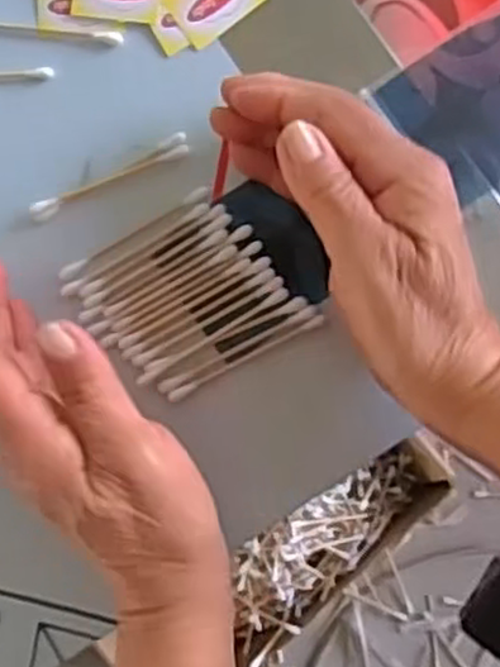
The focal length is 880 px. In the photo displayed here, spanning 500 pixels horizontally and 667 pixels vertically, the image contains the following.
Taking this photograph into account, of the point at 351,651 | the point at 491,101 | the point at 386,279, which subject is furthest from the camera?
the point at 351,651

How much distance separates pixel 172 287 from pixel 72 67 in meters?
0.11

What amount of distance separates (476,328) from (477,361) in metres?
0.01

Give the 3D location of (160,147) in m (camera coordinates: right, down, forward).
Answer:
(-0.038, -0.080, 0.370)

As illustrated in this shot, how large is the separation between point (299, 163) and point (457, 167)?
3.72 inches

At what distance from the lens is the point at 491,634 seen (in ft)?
1.06

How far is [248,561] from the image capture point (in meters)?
0.76

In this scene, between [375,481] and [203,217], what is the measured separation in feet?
1.49

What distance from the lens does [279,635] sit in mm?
778

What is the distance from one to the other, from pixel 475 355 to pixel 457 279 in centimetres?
2.7

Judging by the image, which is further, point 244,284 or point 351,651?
point 351,651

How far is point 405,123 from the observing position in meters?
0.36

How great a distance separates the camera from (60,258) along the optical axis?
375mm

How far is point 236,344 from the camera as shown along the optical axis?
1.234ft

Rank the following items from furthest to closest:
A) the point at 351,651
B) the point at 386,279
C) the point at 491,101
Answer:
the point at 351,651
the point at 491,101
the point at 386,279

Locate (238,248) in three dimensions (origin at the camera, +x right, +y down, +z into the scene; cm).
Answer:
(-0.5, -3.6, 37.1)

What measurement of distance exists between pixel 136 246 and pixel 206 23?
0.333 ft

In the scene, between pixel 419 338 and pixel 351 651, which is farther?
pixel 351 651

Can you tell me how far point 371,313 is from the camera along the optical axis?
299 millimetres

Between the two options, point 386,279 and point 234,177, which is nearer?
point 386,279

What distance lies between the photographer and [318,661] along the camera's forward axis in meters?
0.83

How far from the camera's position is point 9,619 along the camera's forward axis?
38.6 cm

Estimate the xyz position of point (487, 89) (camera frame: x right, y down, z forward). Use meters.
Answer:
(0.099, -0.102, 0.364)
